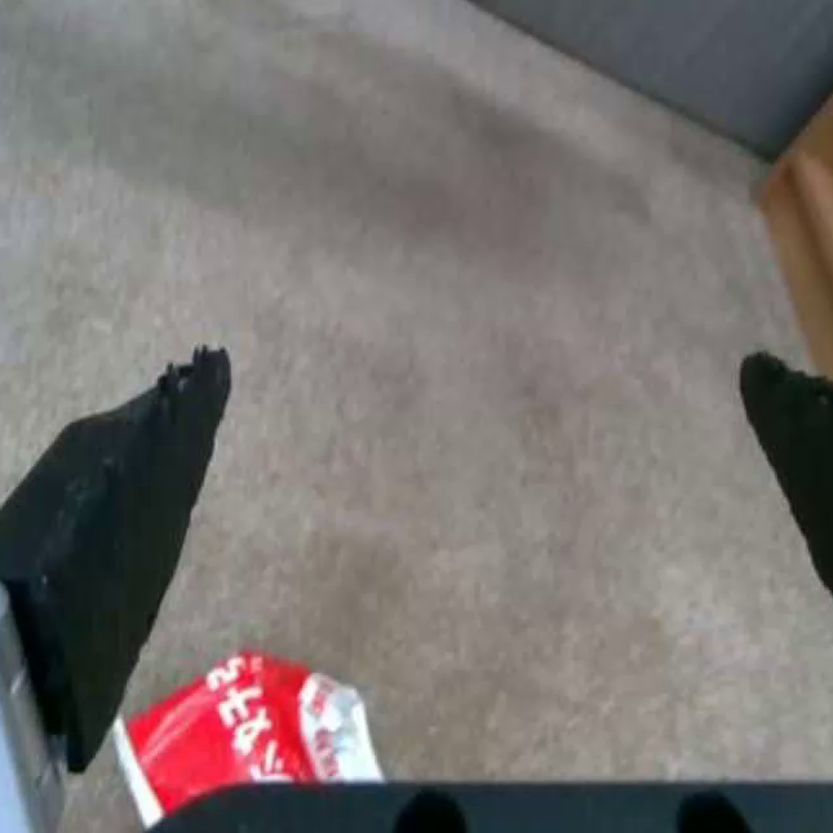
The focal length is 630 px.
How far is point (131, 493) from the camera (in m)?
0.086
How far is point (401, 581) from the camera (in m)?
0.362
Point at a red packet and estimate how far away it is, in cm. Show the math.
Pixel: (244, 736)
Opposite edges: (119, 754), (364, 705)
Span in the image = √((364 − 119)² + (754 − 705)²) = 250 px
Physical span ≈ 10.5 cm
Distance from the camera = focal length × physical span / span in the image = 630 × 10.5 / 250 = 26.5 cm
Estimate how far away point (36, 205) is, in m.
0.363
